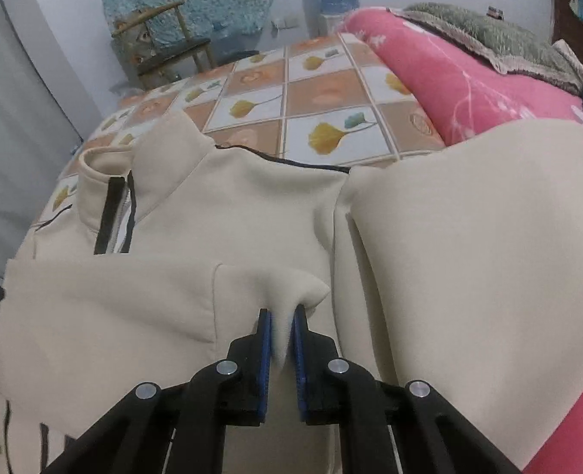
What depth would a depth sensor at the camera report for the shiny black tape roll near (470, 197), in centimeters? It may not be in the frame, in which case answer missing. missing
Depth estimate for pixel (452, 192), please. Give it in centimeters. ~12.8 cm
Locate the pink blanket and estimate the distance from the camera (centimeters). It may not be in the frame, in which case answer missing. (455, 79), 22.4 cm
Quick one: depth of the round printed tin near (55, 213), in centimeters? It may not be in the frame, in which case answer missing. missing
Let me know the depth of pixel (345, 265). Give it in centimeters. ~14.6 cm
